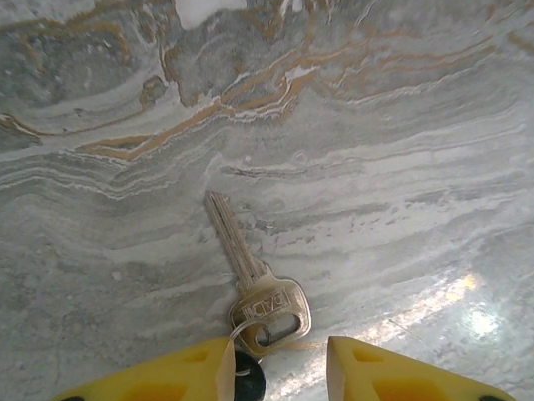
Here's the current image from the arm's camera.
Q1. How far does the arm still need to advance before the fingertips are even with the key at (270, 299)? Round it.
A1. Around 0.03 meters forward.

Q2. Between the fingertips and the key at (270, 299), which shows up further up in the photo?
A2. The key at (270, 299) is further up in the photo.

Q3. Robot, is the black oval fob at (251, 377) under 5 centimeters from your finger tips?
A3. yes

